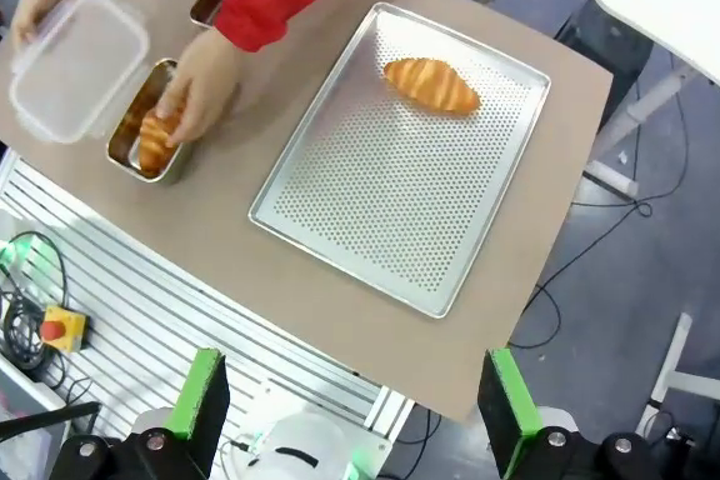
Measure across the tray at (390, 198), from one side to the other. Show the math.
Physical size ~ 31.1 cm
Edge pixels: (310, 103), (500, 202)
Size in pixels = sqrt((500 - 310)**2 + (202 - 103)**2) = 214 px
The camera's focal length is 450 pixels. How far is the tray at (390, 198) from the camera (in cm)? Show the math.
Depth = focal length * physical size / size in pixels = 450 * 31.1 / 214 = 65.4 cm
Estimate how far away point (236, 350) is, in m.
0.745
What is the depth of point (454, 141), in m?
0.636
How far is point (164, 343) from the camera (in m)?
0.756
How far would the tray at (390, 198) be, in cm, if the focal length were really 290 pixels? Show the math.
Depth = focal length * physical size / size in pixels = 290 * 31.1 / 214 = 42.1 cm
